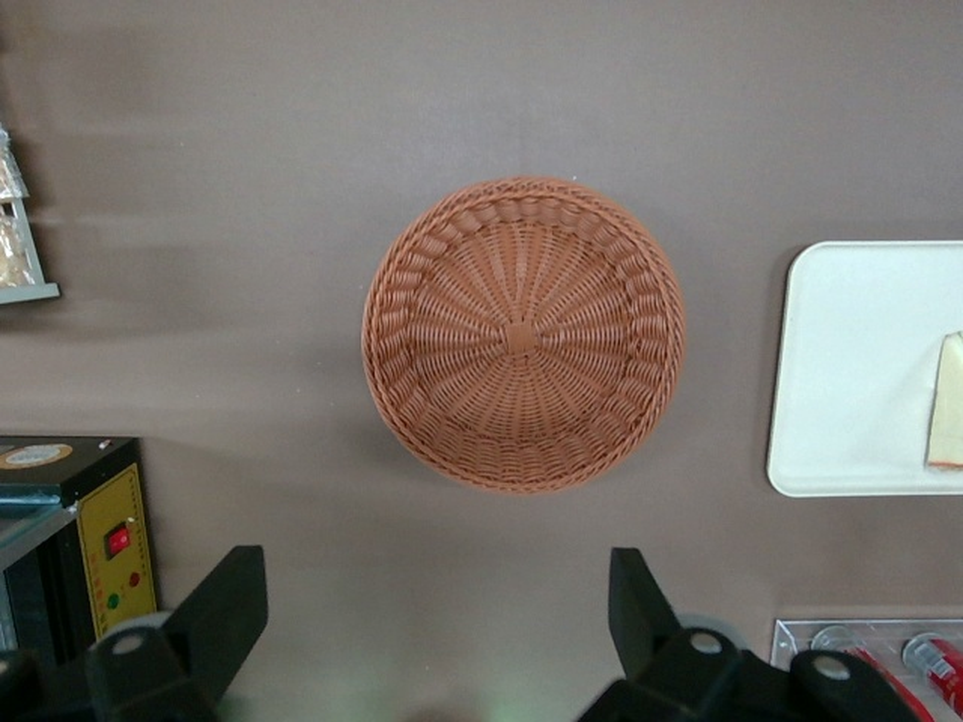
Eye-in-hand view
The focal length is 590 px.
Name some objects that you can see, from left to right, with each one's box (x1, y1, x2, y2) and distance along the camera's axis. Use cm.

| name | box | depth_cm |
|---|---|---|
| black and yellow machine | [0, 436, 158, 665] | 51.2 |
| light gray rack | [0, 126, 60, 304] | 53.7 |
| clear plastic food package | [0, 215, 36, 289] | 53.1 |
| round wicker basket | [363, 177, 685, 493] | 57.3 |
| white rectangular tray | [767, 241, 963, 496] | 58.3 |

